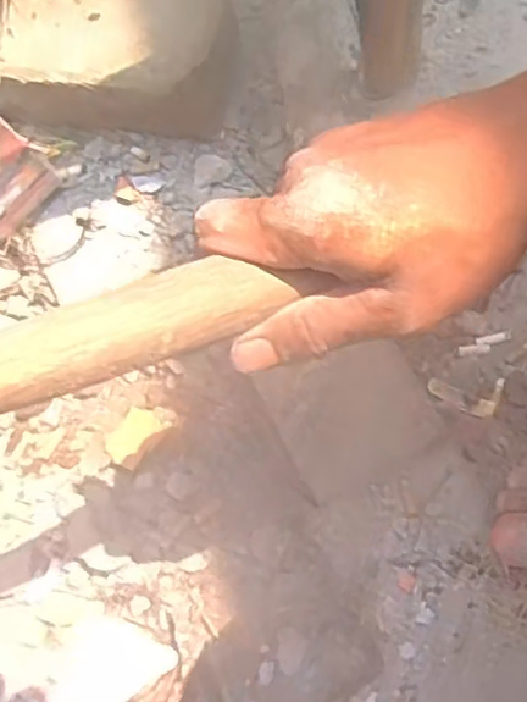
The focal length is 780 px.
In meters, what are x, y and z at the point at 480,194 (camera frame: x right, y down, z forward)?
(0.073, -0.053, 0.254)

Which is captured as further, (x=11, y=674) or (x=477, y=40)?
(x=477, y=40)

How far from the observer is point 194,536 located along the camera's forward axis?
1.893 feet

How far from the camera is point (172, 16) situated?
0.583 meters

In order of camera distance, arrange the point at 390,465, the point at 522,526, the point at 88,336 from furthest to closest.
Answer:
1. the point at 390,465
2. the point at 522,526
3. the point at 88,336

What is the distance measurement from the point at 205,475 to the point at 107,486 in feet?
0.230

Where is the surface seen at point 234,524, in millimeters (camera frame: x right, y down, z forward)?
(-20, 125, 582)

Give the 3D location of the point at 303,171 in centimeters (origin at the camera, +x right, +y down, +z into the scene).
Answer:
(1.4, -6.5, 27.5)

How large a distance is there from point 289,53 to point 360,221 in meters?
0.286

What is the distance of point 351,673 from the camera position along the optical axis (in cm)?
51.7

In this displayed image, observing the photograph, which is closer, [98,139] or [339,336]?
[339,336]

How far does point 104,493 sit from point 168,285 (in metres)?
0.344

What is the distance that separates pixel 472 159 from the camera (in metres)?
0.256

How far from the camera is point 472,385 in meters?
0.625

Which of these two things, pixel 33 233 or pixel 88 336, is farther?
pixel 33 233

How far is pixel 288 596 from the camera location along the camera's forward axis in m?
0.556

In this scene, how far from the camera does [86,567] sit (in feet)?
1.802

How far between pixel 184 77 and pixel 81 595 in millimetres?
362

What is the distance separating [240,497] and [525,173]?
39.1 cm

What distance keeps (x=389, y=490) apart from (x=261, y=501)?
0.109 m

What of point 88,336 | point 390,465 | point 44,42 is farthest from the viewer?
point 44,42

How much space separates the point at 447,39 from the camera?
2.062 feet

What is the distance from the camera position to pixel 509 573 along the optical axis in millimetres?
495
